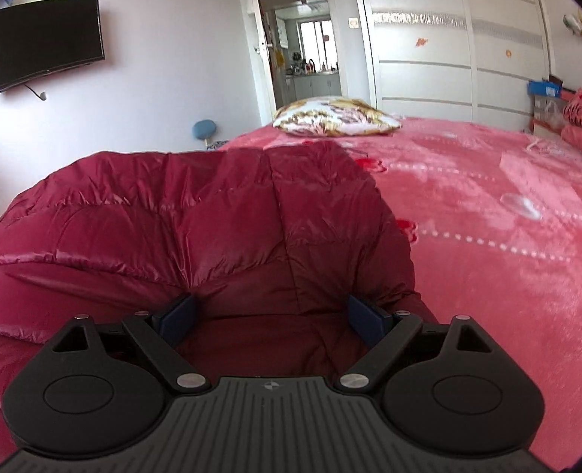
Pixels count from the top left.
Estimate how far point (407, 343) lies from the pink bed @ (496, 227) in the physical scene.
0.322m

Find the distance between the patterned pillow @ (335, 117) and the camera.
0.667m

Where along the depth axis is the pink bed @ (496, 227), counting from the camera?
0.293m

